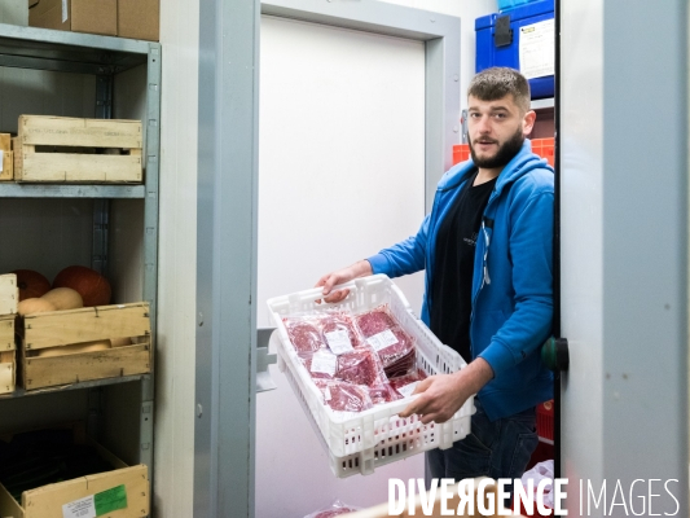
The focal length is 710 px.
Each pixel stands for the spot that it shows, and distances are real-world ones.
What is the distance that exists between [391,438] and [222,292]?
1.89ft

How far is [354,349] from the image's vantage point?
207 centimetres

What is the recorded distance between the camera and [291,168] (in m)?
2.95

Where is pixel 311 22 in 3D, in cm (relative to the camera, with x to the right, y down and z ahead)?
(-14, -98, 297)

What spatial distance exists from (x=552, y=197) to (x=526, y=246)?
0.52 feet

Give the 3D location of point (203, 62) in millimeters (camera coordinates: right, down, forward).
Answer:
(-355, -493, 1787)

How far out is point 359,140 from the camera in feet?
10.4

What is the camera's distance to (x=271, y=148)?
2.88m

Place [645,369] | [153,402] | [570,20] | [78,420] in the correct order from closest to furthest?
[645,369] < [570,20] < [153,402] < [78,420]

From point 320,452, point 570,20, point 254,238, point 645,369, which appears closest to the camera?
point 645,369

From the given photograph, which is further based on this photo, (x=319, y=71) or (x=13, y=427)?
(x=319, y=71)

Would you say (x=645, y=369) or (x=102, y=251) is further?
(x=102, y=251)

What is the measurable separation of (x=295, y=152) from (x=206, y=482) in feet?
5.03

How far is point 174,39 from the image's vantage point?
2.04 metres

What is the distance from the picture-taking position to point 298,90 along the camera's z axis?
2949 mm

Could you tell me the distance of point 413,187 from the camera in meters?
3.35

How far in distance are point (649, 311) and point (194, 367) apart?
1.31 m

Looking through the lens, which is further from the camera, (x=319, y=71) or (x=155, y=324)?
(x=319, y=71)

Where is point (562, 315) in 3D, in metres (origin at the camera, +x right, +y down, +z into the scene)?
(0.34, 0.09, 1.12)

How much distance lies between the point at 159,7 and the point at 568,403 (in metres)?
1.71

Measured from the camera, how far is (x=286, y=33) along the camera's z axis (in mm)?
2896

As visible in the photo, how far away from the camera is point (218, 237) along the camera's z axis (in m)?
1.73

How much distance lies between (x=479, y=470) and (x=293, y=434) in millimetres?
991
